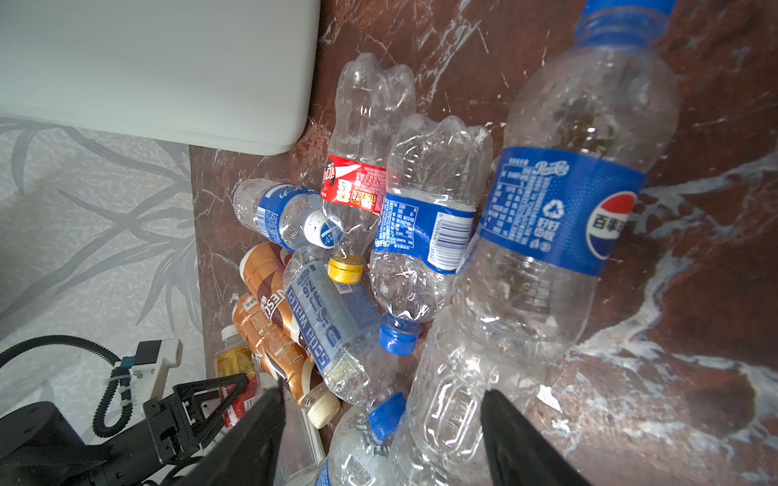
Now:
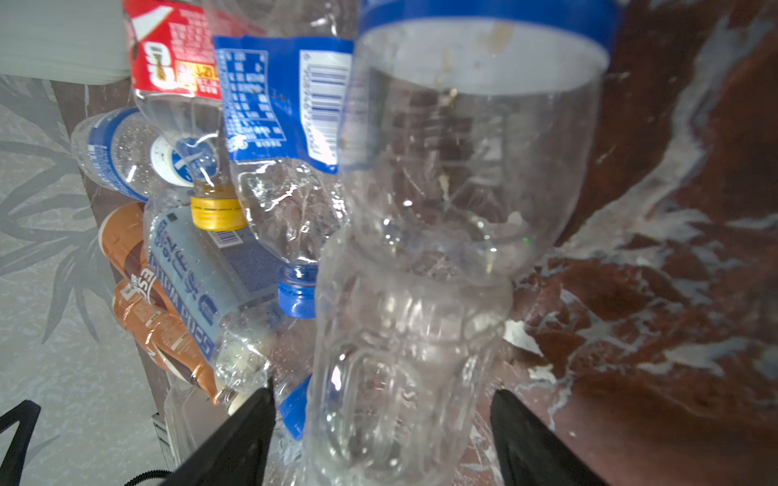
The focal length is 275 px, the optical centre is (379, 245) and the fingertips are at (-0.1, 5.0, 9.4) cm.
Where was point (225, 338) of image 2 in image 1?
[342, 358]
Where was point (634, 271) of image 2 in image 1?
[622, 370]
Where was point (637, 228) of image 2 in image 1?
[624, 345]
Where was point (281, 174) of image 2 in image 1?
[401, 262]
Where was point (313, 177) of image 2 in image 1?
[421, 268]
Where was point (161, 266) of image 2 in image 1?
[298, 298]
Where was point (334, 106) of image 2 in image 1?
[450, 241]
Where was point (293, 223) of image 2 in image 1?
[401, 291]
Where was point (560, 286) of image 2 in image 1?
[576, 369]
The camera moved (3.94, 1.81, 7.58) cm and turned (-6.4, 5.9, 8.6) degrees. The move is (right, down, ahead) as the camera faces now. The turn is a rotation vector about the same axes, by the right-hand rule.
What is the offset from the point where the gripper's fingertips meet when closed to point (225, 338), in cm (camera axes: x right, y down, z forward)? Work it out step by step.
Match in image 1: (342, 358)
Lens distortion: small
With the camera's turn undone = (342, 358) rotated by (6.4, -5.9, -8.6) degrees = (330, 331)
Parallax in x = 330 − 225 = 105 px
Pixels from centre = 330 − 379 = -49 px
Depth = (focal length × move right − pixels from centre × move ahead) / parallax = (275 × 3.94 − (-49) × 7.58) / 105 = (1083.5 − (-371.42)) / 105 = 1454.92 / 105 = 13.9 cm
Right of the camera ≈ -7.8 cm
Down from the camera ≈ 4.4 cm
Offset = (right, down, depth) − fingertips = (-7.8, 4.4, 13.9) − (-0.1, 5.0, 9.4) = (-7.7, -0.6, 4.5) cm
Between the fingers? no
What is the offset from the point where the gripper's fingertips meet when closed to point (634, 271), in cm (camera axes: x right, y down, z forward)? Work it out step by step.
Match in image 1: (622, 370)
Lens distortion: small
With the camera's turn undone = (622, 370) rotated by (6.4, -5.9, -8.6) degrees = (580, 296)
Parallax in x = 580 − 634 = -54 px
Pixels from centre = 580 − 379 = 201 px
Depth = (focal length × move right − pixels from centre × move ahead) / parallax = (275 × 3.94 − 201 × 7.58) / (-54) = (1083.5 − 1523.58) / (-54) = -440.08 / (-54) = 8.1 cm
Right of the camera = (x − centre x) × depth / focal length = (634 − 379) × 8.1 / 275 = 7.5 cm
Down from the camera = (y − centre y) × depth / focal length = (271 − 245) × 8.1 / 275 = 0.8 cm
Offset = (right, down, depth) − fingertips = (7.5, 0.8, 8.1) − (-0.1, 5.0, 9.4) = (7.6, -4.2, -1.3) cm
Between the fingers? no
